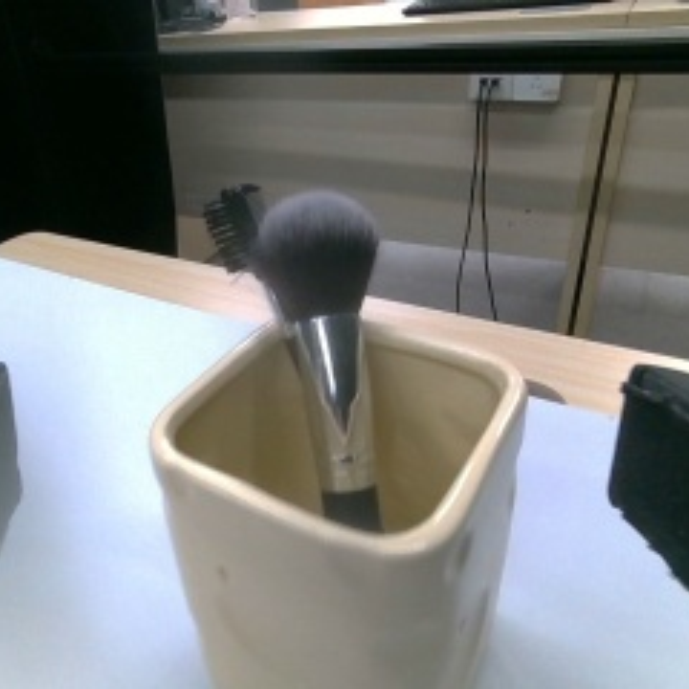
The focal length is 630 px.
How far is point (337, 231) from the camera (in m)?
0.175
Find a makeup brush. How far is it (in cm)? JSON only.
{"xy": [314, 242], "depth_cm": 17.4}
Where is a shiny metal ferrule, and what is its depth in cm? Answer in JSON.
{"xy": [322, 337], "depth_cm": 17.9}
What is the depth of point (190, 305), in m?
0.491
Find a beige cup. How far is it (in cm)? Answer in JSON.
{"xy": [331, 607], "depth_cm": 13.6}
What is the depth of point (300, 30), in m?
1.302
